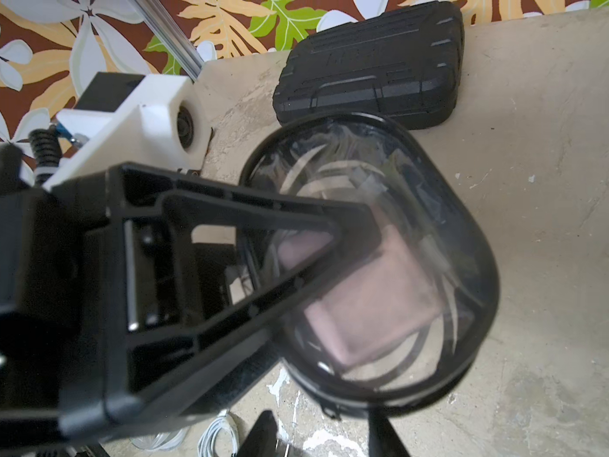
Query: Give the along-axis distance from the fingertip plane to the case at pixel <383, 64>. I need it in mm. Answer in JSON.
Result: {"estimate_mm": 355}
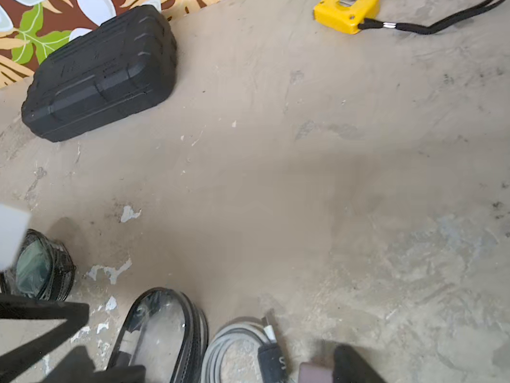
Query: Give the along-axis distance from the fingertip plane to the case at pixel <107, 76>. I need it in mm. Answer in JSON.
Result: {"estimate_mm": 374}
